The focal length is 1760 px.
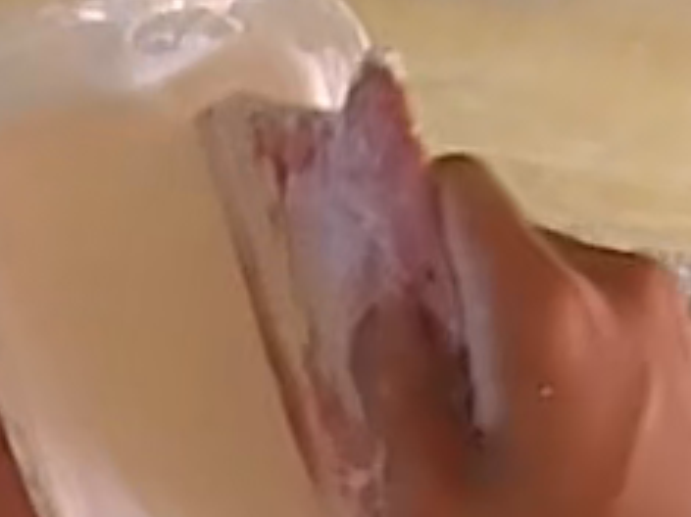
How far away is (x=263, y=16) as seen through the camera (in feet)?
1.534

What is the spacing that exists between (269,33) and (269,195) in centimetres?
5.1

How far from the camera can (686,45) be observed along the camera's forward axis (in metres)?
0.868

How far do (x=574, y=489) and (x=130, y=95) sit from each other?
179mm

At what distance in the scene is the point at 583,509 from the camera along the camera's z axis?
35.1 centimetres

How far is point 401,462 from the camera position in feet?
1.208

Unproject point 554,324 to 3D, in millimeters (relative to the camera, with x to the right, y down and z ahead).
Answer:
(42, 13, 355)

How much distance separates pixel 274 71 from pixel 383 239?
0.087 meters

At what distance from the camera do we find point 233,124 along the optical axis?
450 mm

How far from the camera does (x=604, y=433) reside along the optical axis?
0.352 meters

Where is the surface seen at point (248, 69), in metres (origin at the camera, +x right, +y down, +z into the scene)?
(-0.026, -0.051, 0.476)

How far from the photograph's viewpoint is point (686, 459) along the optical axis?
1.165 feet

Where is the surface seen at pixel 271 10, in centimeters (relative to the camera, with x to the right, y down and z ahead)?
(-1.9, -6.5, 46.6)

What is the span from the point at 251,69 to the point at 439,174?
0.104m

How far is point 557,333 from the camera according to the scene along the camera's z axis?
1.162ft

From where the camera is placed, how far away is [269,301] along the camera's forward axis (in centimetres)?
45.5
